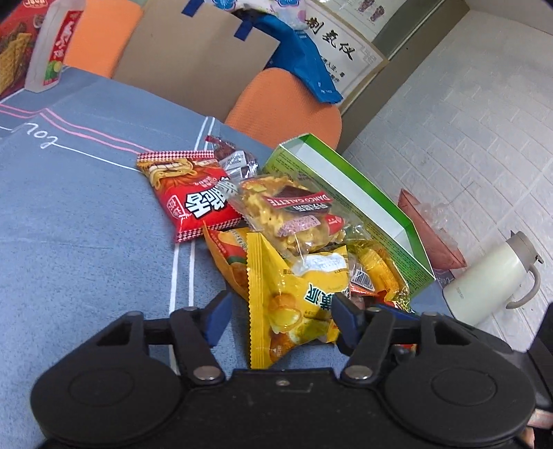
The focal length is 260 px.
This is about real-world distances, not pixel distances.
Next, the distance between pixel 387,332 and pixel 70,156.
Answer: 0.263 m.
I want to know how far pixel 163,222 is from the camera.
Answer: 0.191 m.
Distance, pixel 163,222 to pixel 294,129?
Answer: 0.604 m.
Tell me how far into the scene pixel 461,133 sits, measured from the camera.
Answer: 0.661 m.
